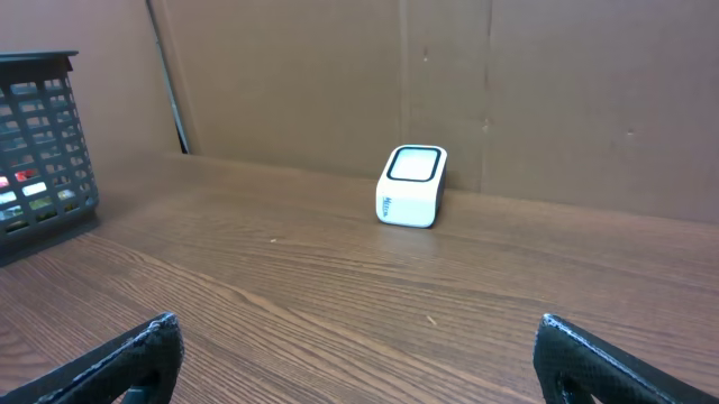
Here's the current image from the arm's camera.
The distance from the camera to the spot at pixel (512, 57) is 53.1 cm.
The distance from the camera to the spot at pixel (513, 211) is 55.8 cm.
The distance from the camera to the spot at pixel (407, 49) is 60.6 cm.
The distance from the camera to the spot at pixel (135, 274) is 47.8 cm.
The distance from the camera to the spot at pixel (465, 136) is 61.4 cm.
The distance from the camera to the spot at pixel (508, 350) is 32.1 cm.
